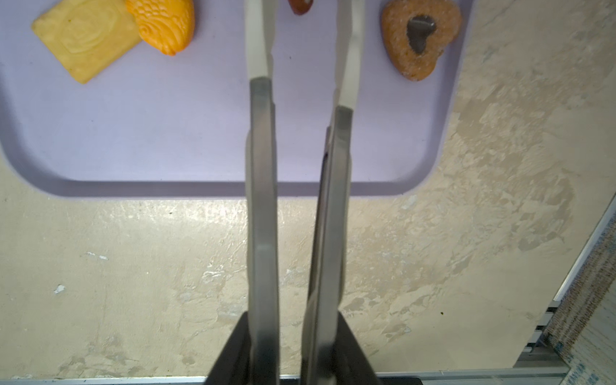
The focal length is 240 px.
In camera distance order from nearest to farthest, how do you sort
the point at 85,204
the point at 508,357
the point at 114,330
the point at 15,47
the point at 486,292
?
the point at 15,47 → the point at 85,204 → the point at 114,330 → the point at 486,292 → the point at 508,357

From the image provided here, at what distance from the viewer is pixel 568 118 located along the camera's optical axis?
0.734 ft

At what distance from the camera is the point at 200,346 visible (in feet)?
0.83

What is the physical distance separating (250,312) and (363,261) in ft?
0.63

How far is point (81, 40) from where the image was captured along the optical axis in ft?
0.45

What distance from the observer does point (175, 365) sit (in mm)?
256

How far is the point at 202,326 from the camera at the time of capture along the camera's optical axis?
9.57 inches

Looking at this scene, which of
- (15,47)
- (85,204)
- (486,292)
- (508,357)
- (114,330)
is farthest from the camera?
(508,357)

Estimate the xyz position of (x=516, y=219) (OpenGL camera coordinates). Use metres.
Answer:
(0.204, -0.024, -0.255)

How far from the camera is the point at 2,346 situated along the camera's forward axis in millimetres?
216

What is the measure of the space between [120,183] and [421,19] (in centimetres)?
24.2

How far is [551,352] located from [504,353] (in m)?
0.12

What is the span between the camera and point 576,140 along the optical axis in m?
0.23

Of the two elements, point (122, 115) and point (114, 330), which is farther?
point (114, 330)

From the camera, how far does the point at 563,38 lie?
0.20 m

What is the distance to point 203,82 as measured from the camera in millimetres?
167

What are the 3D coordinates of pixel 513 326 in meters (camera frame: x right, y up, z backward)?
(0.247, -0.151, -0.315)

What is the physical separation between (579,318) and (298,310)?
0.39 m

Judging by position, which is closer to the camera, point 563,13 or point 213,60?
point 213,60

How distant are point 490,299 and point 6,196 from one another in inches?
18.26

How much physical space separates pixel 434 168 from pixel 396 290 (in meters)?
0.13

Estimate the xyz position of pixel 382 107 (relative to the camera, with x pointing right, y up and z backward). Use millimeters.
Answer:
(57, 61, -193)
